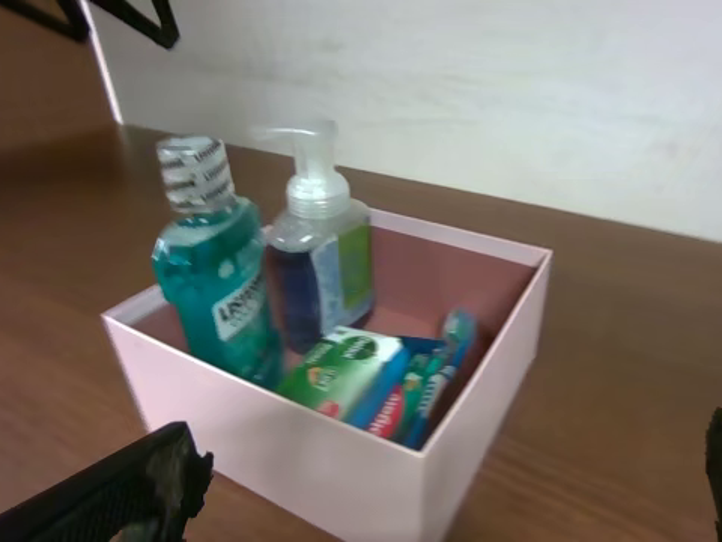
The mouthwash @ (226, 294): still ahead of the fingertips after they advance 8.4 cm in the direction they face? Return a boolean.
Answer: true
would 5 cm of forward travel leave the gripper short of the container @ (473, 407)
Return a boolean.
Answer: true
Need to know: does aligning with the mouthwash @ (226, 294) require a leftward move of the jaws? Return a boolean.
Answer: true
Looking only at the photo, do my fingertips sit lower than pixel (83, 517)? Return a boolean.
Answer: false
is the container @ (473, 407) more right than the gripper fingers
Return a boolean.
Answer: true
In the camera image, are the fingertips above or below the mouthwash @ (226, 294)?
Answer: below
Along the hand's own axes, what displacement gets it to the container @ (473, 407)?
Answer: right: 2.0 cm, down: 8.6 cm, forward: 11.4 cm
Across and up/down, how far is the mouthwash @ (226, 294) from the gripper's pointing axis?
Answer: left: 11.2 cm, down: 5.1 cm
